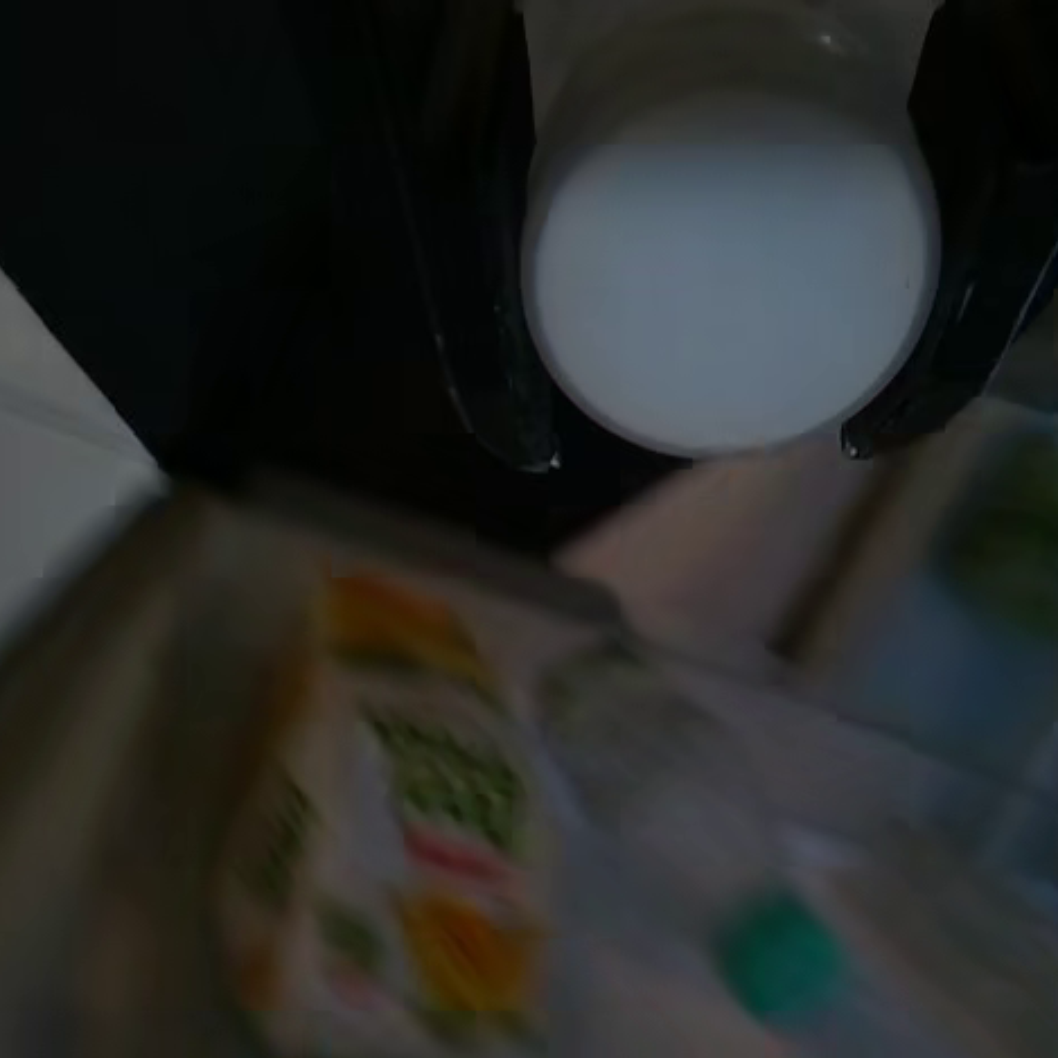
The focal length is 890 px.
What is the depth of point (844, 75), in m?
0.070
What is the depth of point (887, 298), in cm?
7.5
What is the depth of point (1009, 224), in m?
0.071
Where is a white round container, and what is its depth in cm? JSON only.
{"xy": [734, 249], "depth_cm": 7.4}
